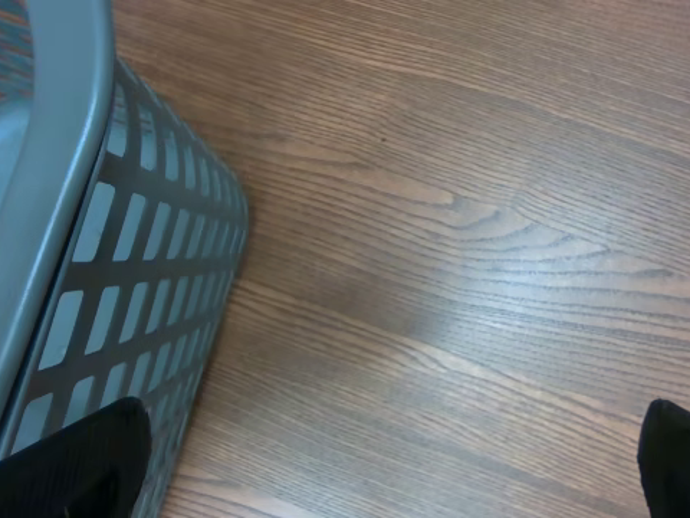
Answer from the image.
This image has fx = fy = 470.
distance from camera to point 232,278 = 36.8 centimetres
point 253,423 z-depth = 39.6 centimetres
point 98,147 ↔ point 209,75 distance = 30.0 centimetres
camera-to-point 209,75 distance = 41.0 centimetres
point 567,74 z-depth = 36.9 centimetres
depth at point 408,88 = 38.7 centimetres
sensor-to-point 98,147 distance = 14.1 centimetres
